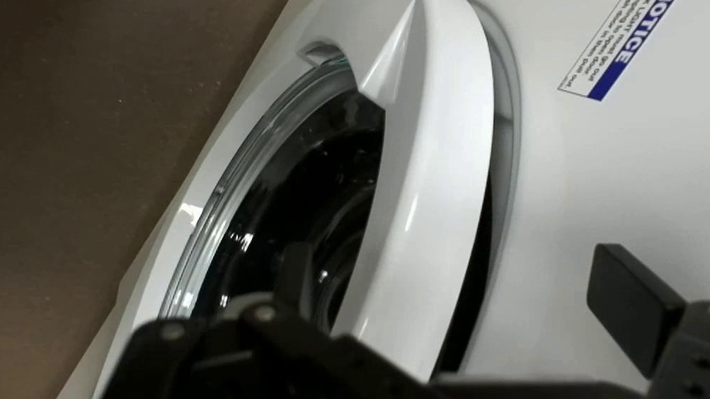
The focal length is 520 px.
1. Depth to the surface at (323, 97), please.
431 mm
2. Determine the distance from the surface at (323, 97) to the surface at (366, 30).
147 mm
3. Report the point-to-point distance between the surface at (300, 128) and the surface at (704, 81).
317 mm
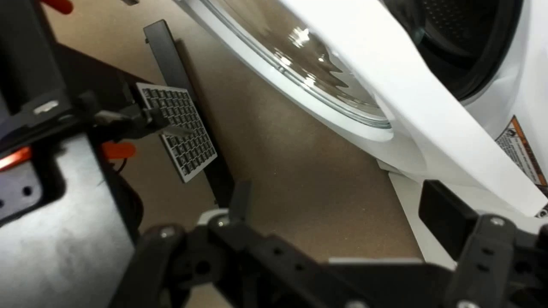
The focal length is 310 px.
4. Depth to the surface at (202, 74), please.
987 mm
5. Determine the distance from the surface at (202, 74) to the surface at (25, 278).
812 mm
6. Report the point-to-point distance between the surface at (522, 82) and the surface at (153, 33).
946 mm
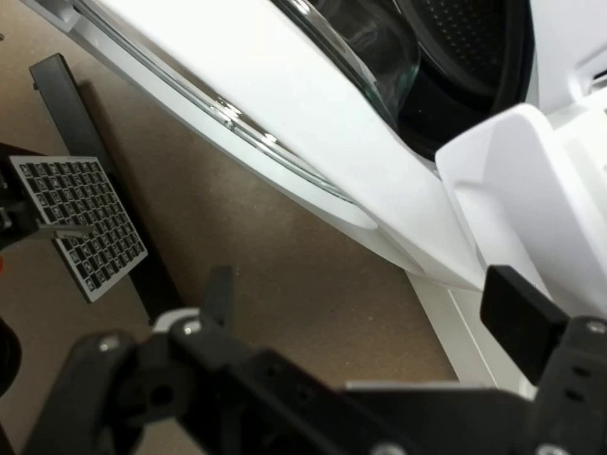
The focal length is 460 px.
7. Depth to the surface at (506, 348), please.
150 mm
8. Determine the distance from the surface at (506, 348) to the surface at (97, 253).
585 mm
9. Report the point-to-point distance between the surface at (302, 252) and the surface at (565, 73).
779 mm
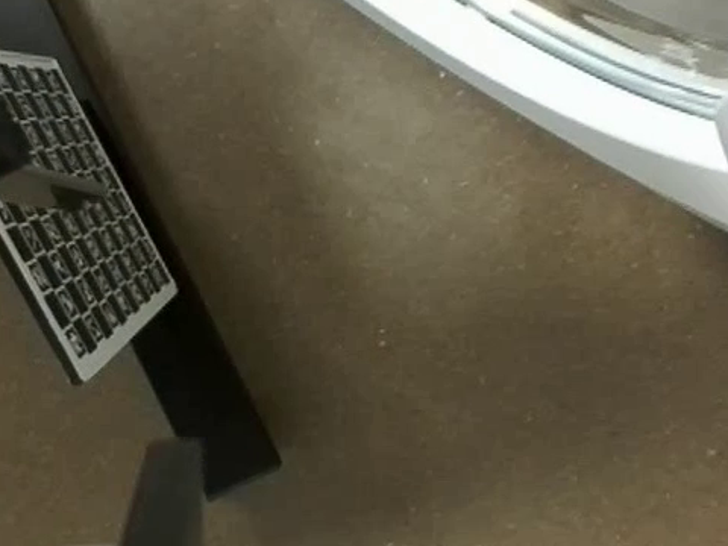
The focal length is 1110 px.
10. Depth to the surface at (636, 28), please.
539 mm
11. Determine the distance from the surface at (197, 231) to the surface at (636, 28).
533 mm
12. Report the point-to-point distance between the surface at (225, 100) and the surface at (411, 475).
370 mm
